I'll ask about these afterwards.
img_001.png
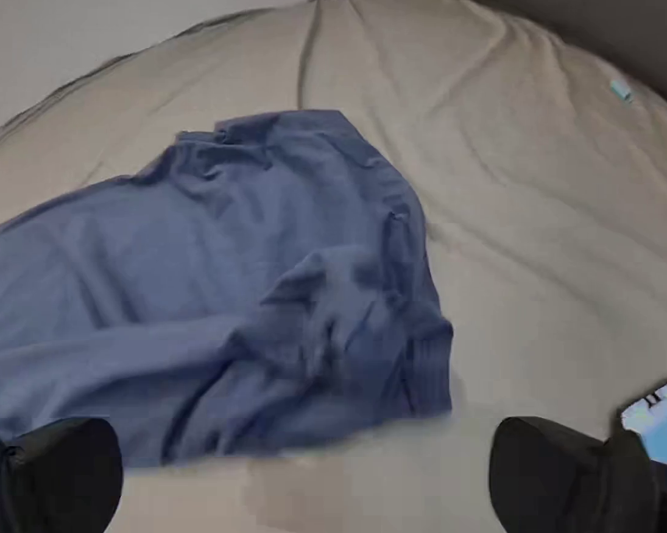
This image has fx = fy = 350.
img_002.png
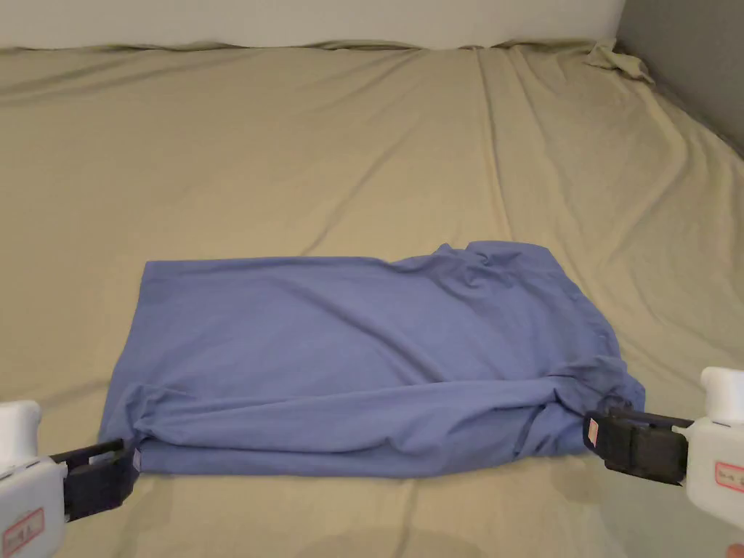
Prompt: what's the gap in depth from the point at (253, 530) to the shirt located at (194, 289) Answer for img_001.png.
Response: About 4.3 inches

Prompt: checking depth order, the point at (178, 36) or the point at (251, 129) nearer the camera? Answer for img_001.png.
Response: The point at (251, 129)

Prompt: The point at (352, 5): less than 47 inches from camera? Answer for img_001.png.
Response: Yes

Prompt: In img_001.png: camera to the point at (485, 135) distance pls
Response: About 13.3 inches

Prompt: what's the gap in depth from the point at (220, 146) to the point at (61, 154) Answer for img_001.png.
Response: About 8.0 inches

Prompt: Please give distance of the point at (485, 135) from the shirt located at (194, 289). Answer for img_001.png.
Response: About 12.9 inches

